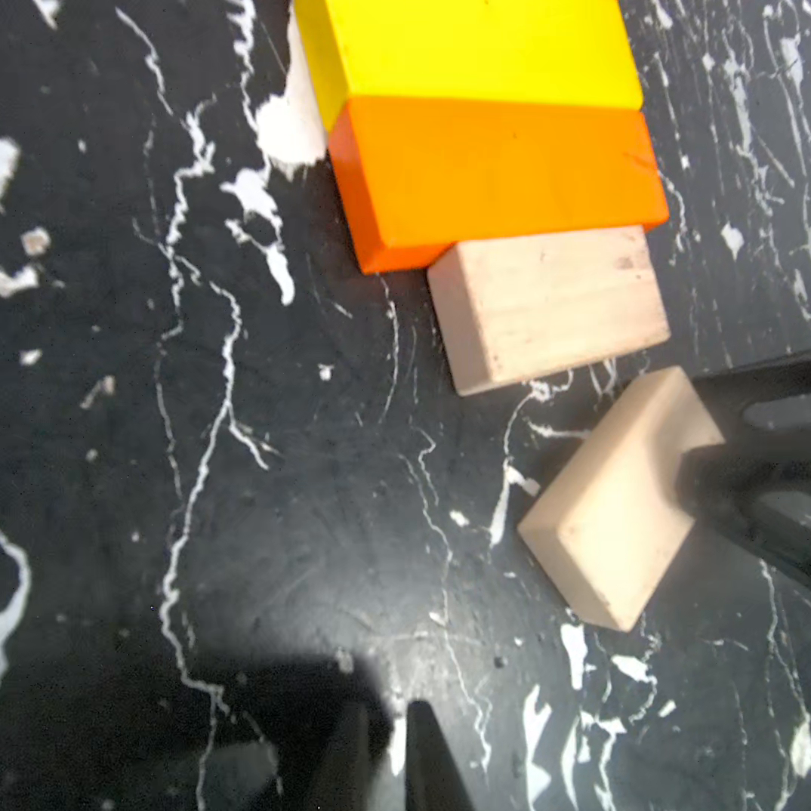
lateral correction for the narrower plain-wood block at (603, 530): 4.6 cm right
the seated wood block at (548, 303) separation from fingertips: 8.8 cm
EE-frame delta to the smoothly painted orange block at (447, 171): 1.2 cm right; 8.7 cm up; 5.3 cm forward
end effector approach distance the narrower plain-wood block at (603, 530): 2.6 cm
Gripper-view vertical move to the narrower plain-wood block at (603, 530): Up
